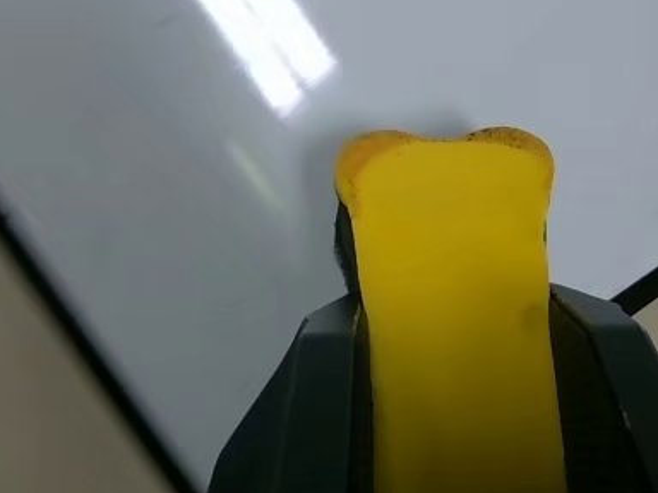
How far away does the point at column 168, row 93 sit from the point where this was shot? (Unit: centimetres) About 11.2 cm
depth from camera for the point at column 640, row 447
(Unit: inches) About 2.5 in
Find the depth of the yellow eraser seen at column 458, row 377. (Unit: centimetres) About 8.6 cm
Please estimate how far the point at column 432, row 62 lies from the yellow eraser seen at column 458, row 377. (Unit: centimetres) About 5.8 cm
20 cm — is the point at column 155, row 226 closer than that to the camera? Yes
